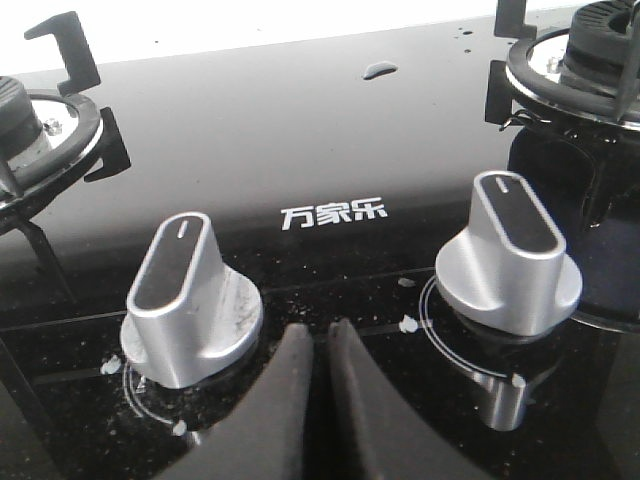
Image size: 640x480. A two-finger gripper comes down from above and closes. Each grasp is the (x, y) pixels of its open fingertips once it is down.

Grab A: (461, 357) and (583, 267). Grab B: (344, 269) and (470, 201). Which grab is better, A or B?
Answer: A

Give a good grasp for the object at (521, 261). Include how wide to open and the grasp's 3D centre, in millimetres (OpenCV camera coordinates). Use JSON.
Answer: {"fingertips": [[402, 272], [619, 312]], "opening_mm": 65, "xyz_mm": [58, 23, 159]}

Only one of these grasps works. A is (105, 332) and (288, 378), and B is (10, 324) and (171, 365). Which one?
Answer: A

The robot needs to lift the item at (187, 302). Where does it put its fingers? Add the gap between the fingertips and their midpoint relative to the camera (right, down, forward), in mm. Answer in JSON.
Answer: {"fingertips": [[94, 377], [295, 297]], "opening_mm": 65, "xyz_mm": [-38, 37, 158]}

